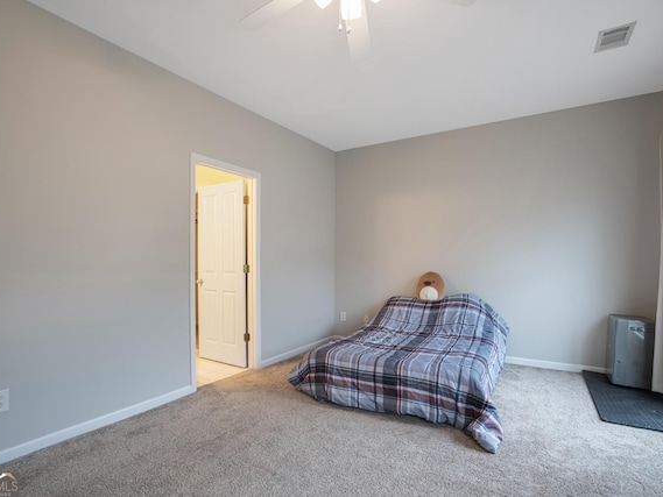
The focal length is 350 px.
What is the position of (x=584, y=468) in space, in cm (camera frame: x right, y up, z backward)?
(138, -120, -196)

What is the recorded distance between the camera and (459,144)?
13.6 feet

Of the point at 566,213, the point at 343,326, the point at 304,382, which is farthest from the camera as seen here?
the point at 343,326

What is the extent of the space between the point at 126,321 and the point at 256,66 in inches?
85.2

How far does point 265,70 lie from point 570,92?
2748mm

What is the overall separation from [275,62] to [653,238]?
3.69 metres

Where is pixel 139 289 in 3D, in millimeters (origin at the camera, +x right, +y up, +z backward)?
(-1438, -305, -2549)

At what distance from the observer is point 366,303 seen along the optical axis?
470 centimetres

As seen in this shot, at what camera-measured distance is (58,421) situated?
6.95 feet

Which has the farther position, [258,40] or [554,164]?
[554,164]

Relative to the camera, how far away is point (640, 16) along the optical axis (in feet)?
7.32

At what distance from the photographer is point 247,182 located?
365 centimetres

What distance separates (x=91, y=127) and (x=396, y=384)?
2782 mm

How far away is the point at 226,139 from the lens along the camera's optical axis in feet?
10.7

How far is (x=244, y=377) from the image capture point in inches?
132

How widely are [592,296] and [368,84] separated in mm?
2977

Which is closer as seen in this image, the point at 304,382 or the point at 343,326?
the point at 304,382

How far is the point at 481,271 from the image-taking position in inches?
158

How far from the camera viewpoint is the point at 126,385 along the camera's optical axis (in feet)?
8.12

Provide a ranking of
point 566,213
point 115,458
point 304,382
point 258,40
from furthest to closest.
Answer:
point 566,213
point 304,382
point 258,40
point 115,458

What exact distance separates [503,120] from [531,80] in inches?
35.5

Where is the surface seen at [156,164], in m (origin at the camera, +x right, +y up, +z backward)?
(-1.37, 0.66, -2.67)

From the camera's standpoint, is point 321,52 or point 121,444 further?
point 321,52
